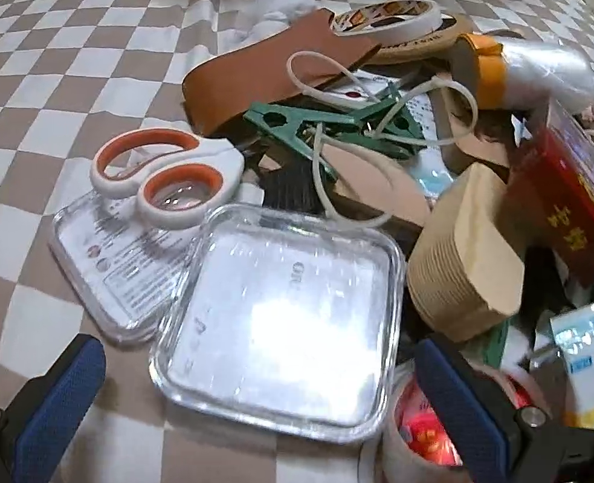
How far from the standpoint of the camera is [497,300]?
106 mm

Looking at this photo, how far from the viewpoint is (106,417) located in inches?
4.41

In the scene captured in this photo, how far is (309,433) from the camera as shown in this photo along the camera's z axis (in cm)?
10.4

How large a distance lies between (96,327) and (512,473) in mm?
146

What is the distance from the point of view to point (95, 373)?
0.097m

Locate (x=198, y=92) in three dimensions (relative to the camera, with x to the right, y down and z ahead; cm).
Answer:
(-5.2, -8.0, 18.3)

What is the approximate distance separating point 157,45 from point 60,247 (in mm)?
176

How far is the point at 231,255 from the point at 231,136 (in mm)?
68

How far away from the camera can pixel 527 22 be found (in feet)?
0.925

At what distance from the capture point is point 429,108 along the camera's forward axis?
0.649 feet

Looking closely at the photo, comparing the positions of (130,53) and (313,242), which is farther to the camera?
(130,53)

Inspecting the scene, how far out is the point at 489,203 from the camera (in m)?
0.134

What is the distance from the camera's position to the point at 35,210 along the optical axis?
6.01 inches

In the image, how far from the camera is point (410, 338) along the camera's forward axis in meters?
0.127

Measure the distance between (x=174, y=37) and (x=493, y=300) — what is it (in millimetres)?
268

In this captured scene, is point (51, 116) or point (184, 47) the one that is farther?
point (184, 47)

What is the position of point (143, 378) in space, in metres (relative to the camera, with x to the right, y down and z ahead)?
(-0.055, 0.051, 0.122)

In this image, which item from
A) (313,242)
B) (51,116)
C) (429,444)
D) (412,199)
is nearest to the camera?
(429,444)

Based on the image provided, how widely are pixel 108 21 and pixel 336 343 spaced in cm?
31.2

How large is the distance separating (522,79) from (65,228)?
0.231 meters

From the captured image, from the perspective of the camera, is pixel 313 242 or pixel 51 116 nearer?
pixel 313 242

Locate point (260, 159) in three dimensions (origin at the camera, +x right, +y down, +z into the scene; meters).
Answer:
(-0.017, -0.038, 0.169)

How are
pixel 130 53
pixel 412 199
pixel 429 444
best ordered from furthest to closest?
pixel 130 53 → pixel 412 199 → pixel 429 444
